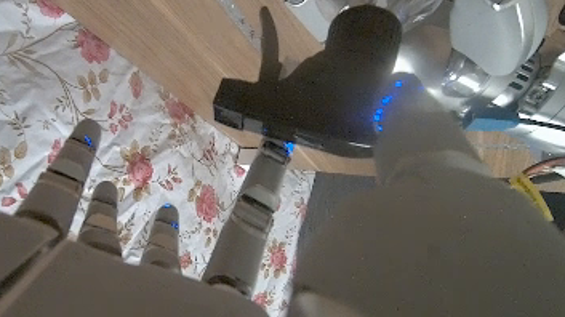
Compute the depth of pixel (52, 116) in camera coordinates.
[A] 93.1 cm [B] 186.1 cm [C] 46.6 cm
[C]

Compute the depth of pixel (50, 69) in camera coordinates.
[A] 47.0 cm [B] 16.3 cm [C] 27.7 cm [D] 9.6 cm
[A]

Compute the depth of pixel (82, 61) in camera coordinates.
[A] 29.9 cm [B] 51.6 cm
[B]

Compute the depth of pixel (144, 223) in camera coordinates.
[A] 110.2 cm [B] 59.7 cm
[B]

